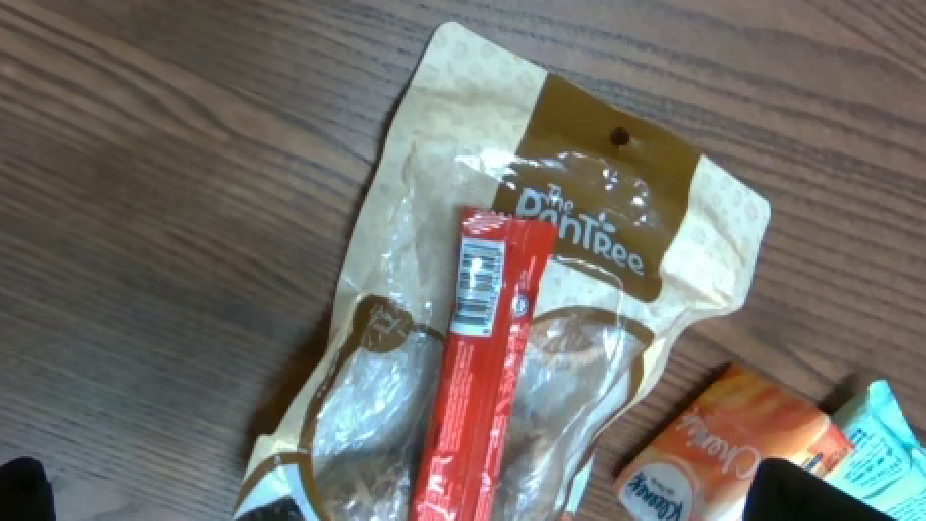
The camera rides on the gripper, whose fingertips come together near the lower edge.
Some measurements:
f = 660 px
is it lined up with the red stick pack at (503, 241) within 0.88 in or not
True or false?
False.

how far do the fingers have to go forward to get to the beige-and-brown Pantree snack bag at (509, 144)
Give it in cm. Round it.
15

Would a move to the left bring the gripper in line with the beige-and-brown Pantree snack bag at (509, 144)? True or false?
False.

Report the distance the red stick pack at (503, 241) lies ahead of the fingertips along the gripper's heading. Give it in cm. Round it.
13

